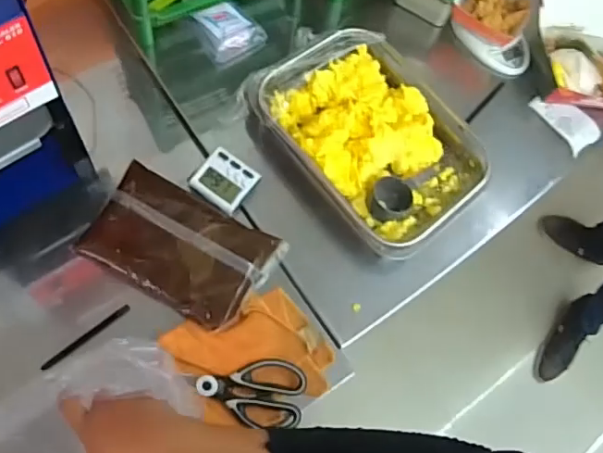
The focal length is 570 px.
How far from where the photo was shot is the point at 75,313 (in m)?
1.046

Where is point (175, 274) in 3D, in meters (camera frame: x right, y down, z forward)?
(-0.147, 0.057, 0.654)

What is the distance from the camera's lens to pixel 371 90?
0.756 m

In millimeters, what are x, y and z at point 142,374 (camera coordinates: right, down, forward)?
(-135, 130, 465)

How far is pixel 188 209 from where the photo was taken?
0.692 m

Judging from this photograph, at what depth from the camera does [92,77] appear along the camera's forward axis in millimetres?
963

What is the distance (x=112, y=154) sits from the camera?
103.5 cm

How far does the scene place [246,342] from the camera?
25.74 inches

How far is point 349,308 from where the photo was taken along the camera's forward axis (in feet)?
2.294

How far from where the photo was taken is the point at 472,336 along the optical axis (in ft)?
5.841

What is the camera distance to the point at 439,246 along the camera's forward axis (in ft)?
2.435
